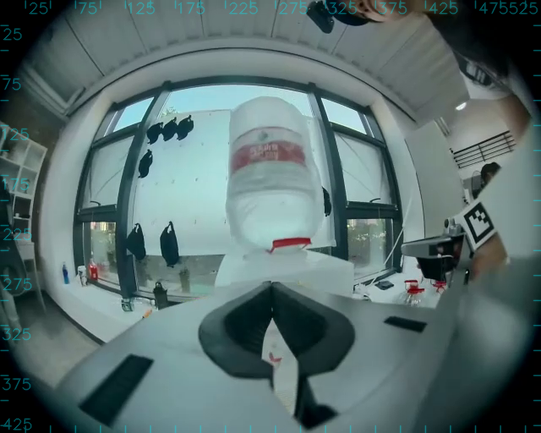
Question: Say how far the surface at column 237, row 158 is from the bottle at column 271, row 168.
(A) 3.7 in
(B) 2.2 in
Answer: (A)

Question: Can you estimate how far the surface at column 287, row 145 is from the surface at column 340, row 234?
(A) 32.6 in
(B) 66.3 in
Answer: (A)

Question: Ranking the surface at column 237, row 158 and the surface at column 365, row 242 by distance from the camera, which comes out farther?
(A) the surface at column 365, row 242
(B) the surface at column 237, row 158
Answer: (A)

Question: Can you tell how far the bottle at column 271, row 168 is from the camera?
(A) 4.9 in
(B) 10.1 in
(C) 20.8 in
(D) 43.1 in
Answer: (B)

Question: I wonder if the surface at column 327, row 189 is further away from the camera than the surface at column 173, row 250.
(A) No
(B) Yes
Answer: (B)

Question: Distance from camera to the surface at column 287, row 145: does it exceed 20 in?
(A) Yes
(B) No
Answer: (B)

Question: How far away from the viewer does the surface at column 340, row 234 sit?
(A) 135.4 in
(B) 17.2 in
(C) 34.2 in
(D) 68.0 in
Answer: (C)

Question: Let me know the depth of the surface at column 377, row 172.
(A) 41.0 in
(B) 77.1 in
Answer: (A)

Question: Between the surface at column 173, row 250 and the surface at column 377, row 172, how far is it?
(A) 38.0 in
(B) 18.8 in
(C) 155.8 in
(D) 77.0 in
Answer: (D)

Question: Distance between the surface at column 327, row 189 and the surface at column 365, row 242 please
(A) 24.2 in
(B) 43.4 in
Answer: (A)

